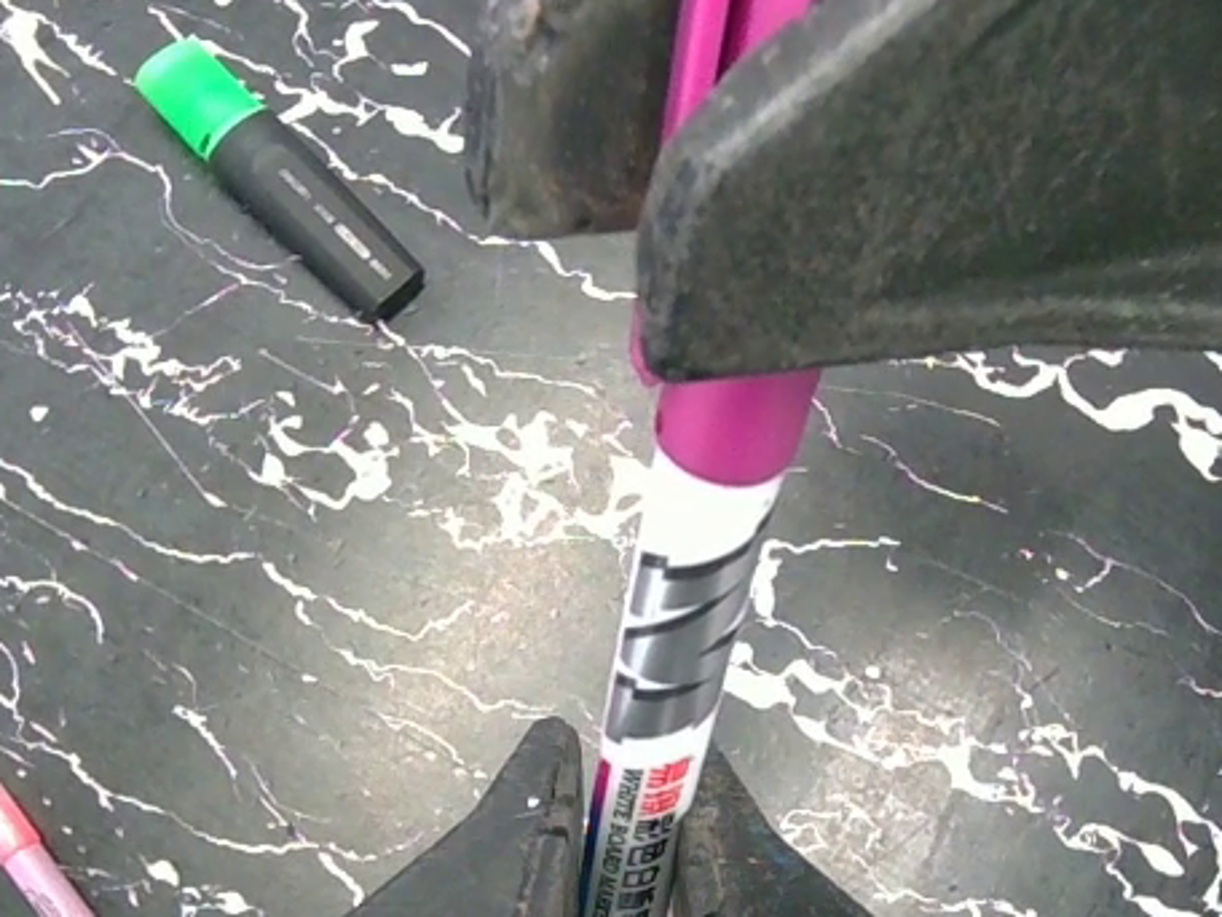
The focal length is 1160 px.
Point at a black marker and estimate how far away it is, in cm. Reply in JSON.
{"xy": [269, 167], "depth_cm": 36.1}
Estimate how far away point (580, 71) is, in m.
0.066
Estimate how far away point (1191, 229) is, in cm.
7.8
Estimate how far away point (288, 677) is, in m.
0.350
